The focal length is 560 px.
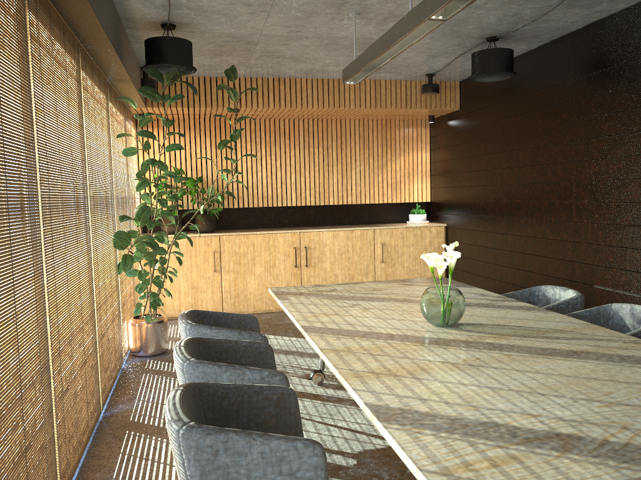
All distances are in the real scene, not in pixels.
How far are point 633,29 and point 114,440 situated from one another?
5.74 m

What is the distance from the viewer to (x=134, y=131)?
8.41m

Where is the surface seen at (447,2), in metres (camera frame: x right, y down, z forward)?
(0.73, -1.36, 3.17)

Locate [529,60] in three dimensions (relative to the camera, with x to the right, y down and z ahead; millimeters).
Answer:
(2546, -2180, 6749)

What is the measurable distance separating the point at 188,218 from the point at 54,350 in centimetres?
593

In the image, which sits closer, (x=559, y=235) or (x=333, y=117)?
(x=559, y=235)

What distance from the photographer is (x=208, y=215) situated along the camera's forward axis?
27.9ft

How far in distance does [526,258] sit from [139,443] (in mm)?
5047

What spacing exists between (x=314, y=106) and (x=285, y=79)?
564 millimetres

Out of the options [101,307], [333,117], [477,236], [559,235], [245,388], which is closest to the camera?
[245,388]

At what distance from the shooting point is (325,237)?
28.8ft

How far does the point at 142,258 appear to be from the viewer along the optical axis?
19.2 ft

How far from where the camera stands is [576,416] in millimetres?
2135

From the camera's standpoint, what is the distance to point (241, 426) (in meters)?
2.74

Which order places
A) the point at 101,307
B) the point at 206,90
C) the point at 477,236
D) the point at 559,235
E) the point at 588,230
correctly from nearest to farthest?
1. the point at 101,307
2. the point at 588,230
3. the point at 559,235
4. the point at 206,90
5. the point at 477,236

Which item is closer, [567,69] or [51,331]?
[51,331]

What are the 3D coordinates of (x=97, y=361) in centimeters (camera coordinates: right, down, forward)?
(-184, 101, 458)

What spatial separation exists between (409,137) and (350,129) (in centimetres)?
105

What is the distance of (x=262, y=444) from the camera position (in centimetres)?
217

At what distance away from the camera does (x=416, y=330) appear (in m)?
3.54

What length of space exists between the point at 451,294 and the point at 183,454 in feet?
6.56

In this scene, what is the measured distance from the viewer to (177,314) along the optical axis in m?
8.36

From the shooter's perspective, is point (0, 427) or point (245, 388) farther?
point (245, 388)
